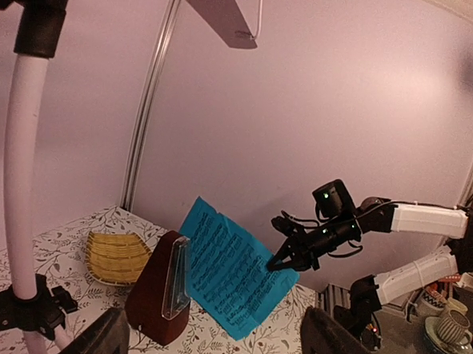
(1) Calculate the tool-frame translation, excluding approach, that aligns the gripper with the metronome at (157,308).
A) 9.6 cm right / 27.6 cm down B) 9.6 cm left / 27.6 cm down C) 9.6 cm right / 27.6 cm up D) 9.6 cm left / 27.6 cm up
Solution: B)
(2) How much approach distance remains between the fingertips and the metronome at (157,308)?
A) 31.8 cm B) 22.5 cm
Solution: B)
